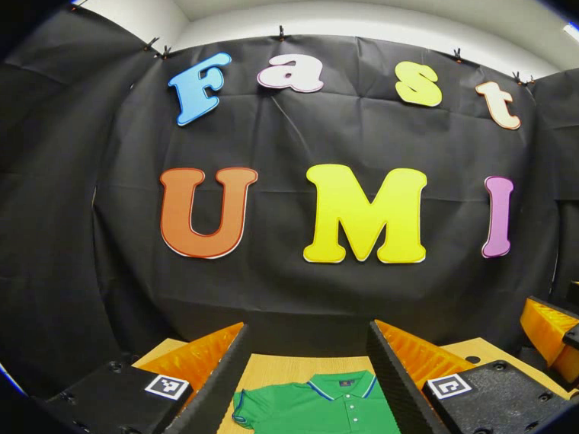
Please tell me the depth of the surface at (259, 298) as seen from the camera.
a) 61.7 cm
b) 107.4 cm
a)
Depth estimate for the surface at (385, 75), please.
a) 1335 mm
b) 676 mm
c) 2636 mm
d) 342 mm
b)
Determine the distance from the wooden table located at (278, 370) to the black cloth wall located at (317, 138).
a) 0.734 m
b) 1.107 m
a)
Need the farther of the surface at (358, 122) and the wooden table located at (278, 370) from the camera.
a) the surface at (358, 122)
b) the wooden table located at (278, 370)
a)
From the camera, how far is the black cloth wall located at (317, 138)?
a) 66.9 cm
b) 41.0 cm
a)
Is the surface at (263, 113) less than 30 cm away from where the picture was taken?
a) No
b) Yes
a)
